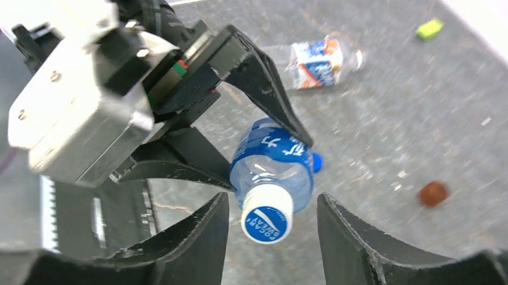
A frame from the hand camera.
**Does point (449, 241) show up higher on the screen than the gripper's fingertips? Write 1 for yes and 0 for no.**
0

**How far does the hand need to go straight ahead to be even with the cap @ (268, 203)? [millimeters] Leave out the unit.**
8

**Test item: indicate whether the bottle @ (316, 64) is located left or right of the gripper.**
right

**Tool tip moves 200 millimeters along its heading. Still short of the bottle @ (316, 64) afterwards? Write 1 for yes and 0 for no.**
1

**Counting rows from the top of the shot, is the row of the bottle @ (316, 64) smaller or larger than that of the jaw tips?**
smaller

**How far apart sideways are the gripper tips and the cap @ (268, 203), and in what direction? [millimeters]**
3 left

